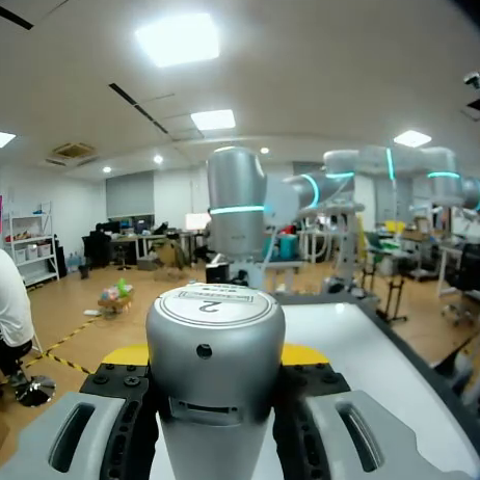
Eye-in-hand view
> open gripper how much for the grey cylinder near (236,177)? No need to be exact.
4 in
